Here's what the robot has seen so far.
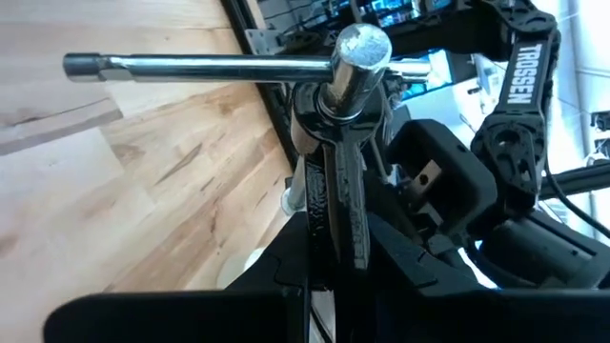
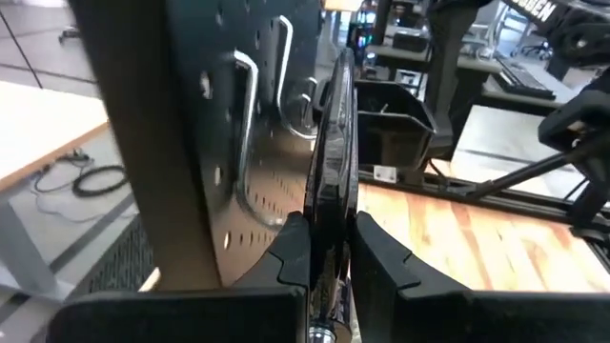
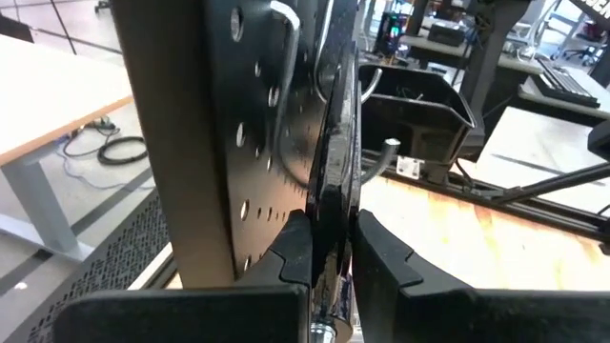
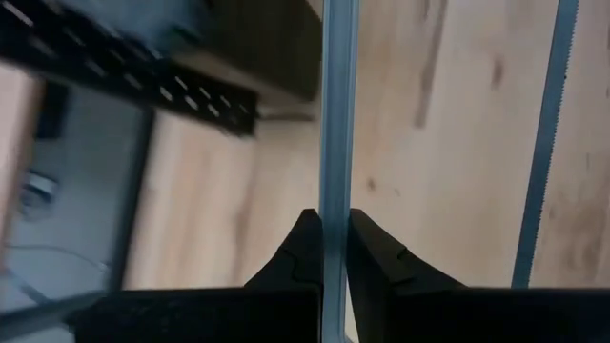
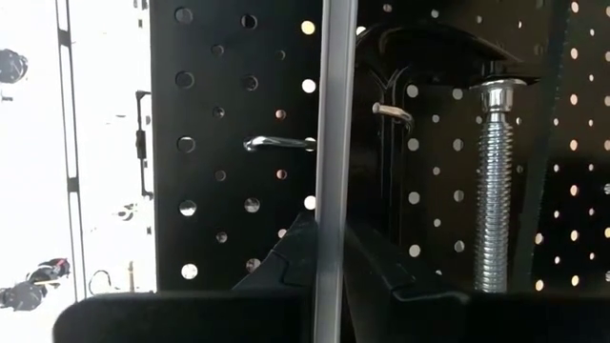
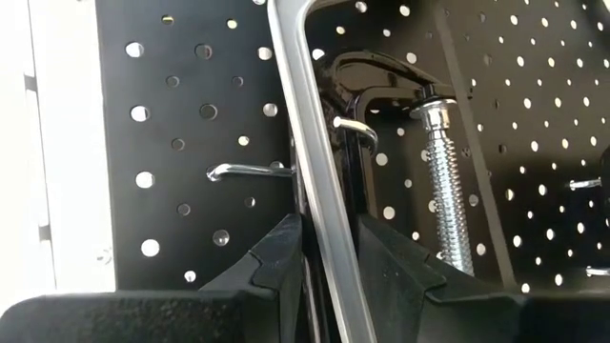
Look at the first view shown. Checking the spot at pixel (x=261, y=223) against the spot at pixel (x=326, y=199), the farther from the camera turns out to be the spot at pixel (x=261, y=223).
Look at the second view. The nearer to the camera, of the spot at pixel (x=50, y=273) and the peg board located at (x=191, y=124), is the peg board located at (x=191, y=124).
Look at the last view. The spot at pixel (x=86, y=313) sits 0.036 m from the camera.
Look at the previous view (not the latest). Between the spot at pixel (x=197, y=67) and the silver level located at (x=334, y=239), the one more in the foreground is the silver level located at (x=334, y=239).
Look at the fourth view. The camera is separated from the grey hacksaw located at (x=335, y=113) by 0.092 m.
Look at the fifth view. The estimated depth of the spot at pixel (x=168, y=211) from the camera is 0.121 m.
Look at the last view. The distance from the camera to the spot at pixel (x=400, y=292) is 0.072 m.
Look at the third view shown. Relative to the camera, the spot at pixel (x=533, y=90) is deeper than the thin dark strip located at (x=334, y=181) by 0.945 m.
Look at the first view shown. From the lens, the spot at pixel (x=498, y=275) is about 0.228 m away.
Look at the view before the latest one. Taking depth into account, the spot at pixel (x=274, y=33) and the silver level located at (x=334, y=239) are 0.088 m apart.
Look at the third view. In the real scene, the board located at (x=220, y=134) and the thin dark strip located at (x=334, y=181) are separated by 0.037 m, point to point.
